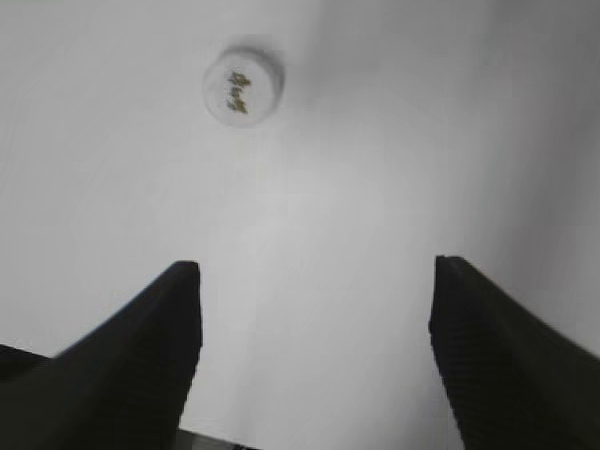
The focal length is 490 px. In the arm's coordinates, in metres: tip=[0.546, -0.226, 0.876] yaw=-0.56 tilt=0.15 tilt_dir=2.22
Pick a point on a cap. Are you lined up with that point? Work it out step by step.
Cap: at (243, 87)
Where the gripper would land: (343, 179)
Offset right in the picture ≈ -0.038 m
Offset up in the picture ≈ 0.038 m
Picture right, in the arm's axes = (cos(yaw), sin(yaw)) = (cos(-0.56), sin(-0.56)) = (0.847, -0.531)
Picture up, in the arm's axes = (-sin(yaw), cos(yaw)) = (0.531, 0.847)
Move = offset right × picture right + offset up × picture up = -0.038 × (0.847, -0.531) + 0.038 × (0.531, 0.847) = (-0.012, 0.052) m
Target = tip + move = (0.546, -0.226) + (-0.012, 0.052) = (0.534, -0.174) m
Distance to move = √((-0.012)² + 0.052²) = 0.053 m
Lined up (within 0.02 m)? 0.053 ≥ 0.02, so no
